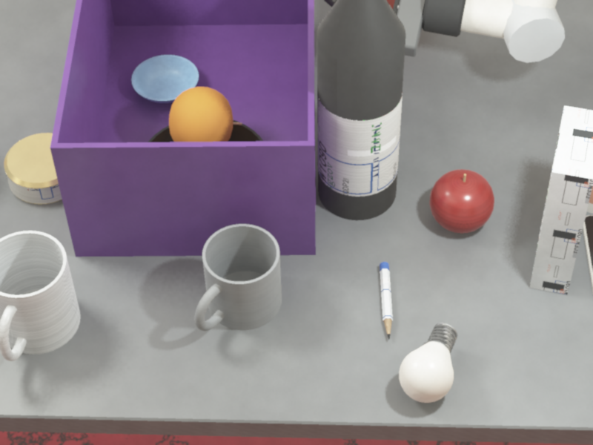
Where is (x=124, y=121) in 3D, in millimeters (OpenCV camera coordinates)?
(-204, -120, 1533)

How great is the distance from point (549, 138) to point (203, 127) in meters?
0.405

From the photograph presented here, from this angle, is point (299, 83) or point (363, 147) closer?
point (363, 147)

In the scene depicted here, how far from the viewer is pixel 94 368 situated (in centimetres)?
130.9

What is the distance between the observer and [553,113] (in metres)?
1.533

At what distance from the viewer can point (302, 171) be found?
1.299m

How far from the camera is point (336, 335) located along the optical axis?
1330 millimetres

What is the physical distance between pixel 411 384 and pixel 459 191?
235mm

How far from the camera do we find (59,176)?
51.44 inches

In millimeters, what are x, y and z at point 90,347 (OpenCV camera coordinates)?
(-211, 128, 1326)

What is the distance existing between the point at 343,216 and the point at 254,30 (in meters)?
0.328

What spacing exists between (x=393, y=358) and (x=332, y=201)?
0.204 m

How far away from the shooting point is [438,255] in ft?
4.580

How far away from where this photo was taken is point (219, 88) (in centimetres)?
156.6

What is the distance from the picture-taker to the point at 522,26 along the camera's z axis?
1.376 meters

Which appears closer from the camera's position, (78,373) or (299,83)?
(78,373)
